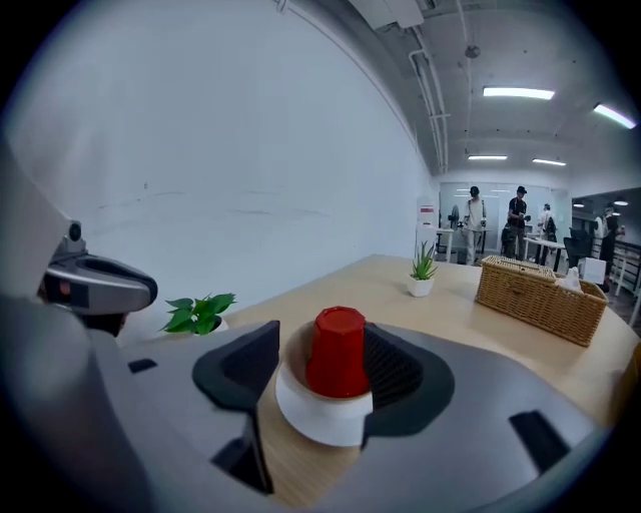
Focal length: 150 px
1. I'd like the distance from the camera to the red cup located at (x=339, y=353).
The depth is 4.8 in.
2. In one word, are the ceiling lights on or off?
On
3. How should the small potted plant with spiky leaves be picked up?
Grip it gently by its white pot and keep it upright, without squeezing the leaves.
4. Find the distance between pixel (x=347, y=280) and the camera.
I'd say 18.7 in.
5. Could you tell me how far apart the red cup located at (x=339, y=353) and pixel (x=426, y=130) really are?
It comes to 164.4 in.
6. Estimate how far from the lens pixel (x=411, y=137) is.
It's 70.3 in away.
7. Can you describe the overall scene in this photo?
A robot gripper is positioned over a light wooden table, with a red cup-like object between its jaws above a white dish. Small potted plants and a woven basket also sit on the table beside a white wall. In the background, several people stand in a bright room with ceiling lights.
